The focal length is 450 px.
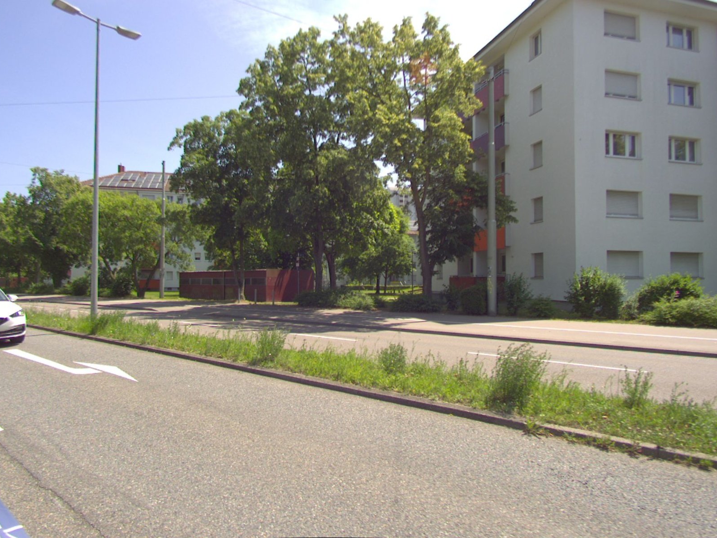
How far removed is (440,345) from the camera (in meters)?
10.9

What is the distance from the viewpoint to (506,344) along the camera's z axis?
450 inches

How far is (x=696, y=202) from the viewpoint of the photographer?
73.4 feet

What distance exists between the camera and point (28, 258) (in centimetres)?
4735

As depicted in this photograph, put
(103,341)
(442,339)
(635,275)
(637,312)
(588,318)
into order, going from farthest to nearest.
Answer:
(635,275)
(588,318)
(637,312)
(442,339)
(103,341)

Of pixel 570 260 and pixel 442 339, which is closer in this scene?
pixel 442 339

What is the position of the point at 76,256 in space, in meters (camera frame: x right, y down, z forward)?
(-30.91, -1.32, 47.13)

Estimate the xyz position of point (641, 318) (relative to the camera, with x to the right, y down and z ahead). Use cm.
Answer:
(939, 162, 1553)

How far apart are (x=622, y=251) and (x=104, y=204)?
122 feet

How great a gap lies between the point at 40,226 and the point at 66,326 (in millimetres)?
40197

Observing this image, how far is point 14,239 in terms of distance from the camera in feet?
169

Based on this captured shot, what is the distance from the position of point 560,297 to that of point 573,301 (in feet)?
2.30

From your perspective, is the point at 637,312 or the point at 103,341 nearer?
the point at 103,341

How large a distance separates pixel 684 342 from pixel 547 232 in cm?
1138

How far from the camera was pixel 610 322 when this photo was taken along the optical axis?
15329 mm

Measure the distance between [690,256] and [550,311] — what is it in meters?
10.4

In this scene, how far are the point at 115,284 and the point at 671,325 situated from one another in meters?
38.3

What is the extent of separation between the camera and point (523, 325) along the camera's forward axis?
48.8 ft

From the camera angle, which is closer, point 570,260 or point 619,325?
point 619,325

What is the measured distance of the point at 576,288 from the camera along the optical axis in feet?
65.4

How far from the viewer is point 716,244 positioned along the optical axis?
881 inches

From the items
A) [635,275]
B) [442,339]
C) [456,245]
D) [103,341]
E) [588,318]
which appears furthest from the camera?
[635,275]

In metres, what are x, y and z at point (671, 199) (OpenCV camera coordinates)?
(14.60, -3.17, 21.91)
